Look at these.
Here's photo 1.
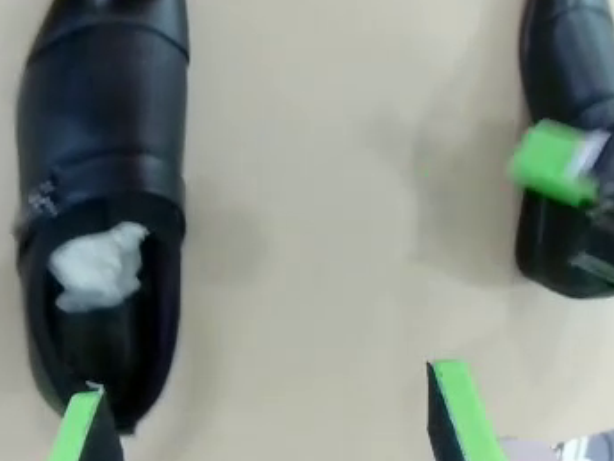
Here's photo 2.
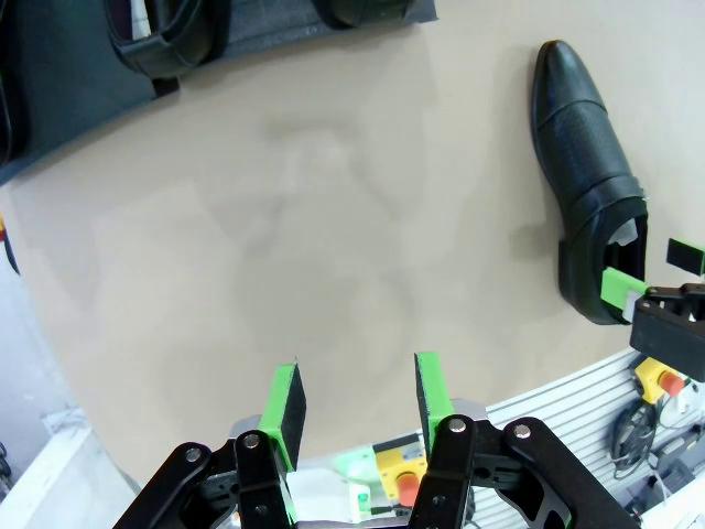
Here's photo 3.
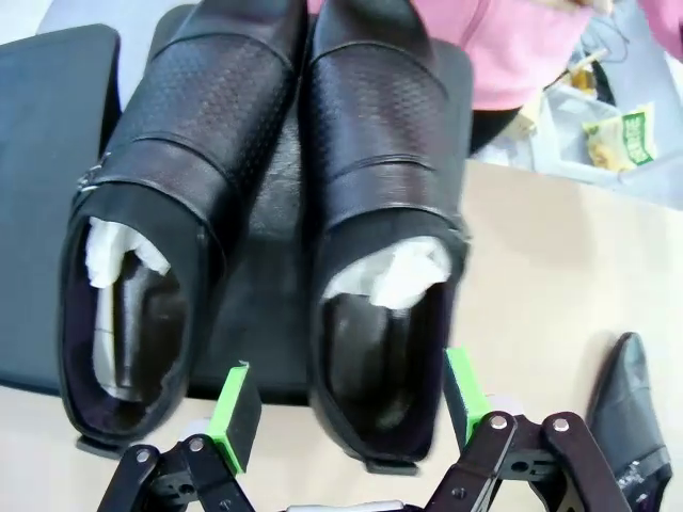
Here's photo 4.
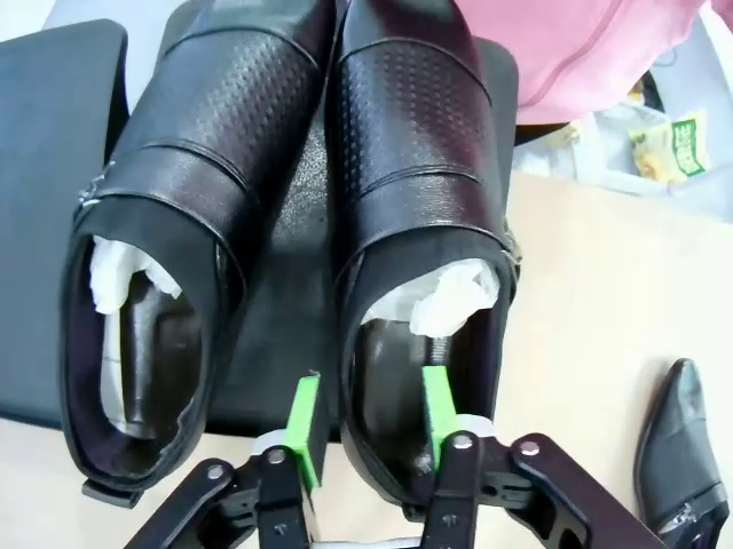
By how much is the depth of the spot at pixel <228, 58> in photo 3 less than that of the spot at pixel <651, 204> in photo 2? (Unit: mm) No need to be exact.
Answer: 216 millimetres
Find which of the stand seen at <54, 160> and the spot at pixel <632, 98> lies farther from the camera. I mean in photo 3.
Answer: the spot at pixel <632, 98>
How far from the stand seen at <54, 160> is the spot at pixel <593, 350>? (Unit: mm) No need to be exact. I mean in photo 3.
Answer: ~521 millimetres
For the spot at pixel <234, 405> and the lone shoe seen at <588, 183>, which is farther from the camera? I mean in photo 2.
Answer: the spot at pixel <234, 405>
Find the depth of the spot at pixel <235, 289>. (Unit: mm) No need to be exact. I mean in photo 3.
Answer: ~229 millimetres
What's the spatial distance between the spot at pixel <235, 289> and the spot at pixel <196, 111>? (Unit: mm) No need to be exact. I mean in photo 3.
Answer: ~114 millimetres
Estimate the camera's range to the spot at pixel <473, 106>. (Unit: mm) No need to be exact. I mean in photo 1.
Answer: ~455 millimetres
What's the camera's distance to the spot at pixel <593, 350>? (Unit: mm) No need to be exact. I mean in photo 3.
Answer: ~364 millimetres
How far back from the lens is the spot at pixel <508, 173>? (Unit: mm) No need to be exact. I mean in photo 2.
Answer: ~358 millimetres
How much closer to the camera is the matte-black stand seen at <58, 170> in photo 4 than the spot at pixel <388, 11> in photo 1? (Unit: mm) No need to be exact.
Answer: 233 millimetres
